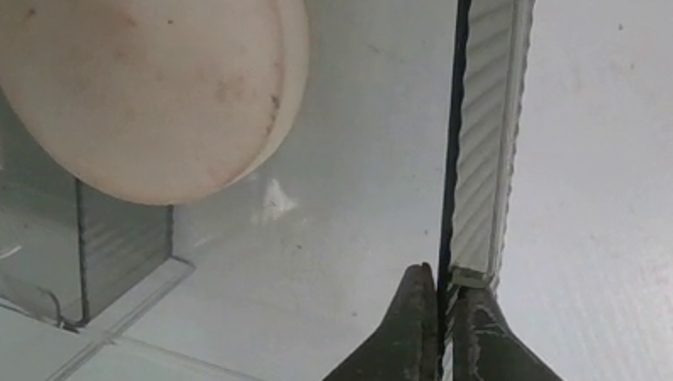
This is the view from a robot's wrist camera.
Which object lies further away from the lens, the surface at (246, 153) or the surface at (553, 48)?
The surface at (553, 48).
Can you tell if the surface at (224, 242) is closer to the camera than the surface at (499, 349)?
No.
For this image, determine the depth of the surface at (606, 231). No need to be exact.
About 9 inches.
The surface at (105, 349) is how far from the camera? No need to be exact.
About 14 inches.
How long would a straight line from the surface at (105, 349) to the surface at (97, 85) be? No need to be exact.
About 7 inches.
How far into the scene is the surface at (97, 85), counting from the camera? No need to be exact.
About 8 inches.
